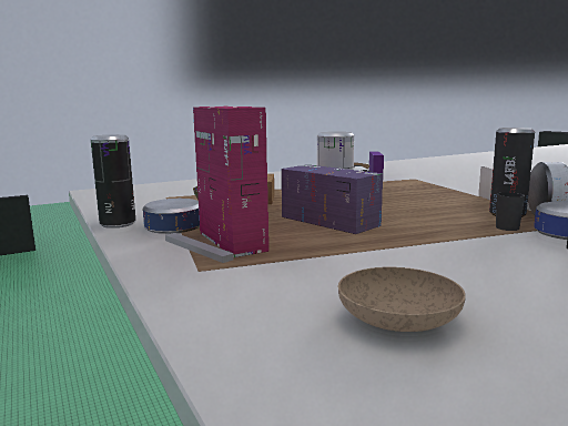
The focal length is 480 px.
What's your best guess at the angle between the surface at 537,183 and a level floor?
90°
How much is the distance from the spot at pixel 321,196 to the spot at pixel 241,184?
17.2 centimeters
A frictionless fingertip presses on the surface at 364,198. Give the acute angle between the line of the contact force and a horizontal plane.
0°
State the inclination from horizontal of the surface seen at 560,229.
90°
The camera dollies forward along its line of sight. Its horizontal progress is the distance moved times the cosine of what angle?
13°
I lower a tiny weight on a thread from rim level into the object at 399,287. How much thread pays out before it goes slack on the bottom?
2.4 centimeters
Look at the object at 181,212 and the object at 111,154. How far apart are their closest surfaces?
2.3 centimeters
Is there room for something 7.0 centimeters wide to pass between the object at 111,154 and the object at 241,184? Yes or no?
yes
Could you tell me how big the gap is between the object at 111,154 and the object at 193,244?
10.6 centimeters
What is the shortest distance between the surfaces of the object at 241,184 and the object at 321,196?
9.9 centimeters
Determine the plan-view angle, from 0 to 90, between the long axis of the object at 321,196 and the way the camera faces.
44°
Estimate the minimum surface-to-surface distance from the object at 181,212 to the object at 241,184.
1.9 centimeters
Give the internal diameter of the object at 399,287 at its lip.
10.0 centimeters
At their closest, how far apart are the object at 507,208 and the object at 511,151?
3.8 centimeters
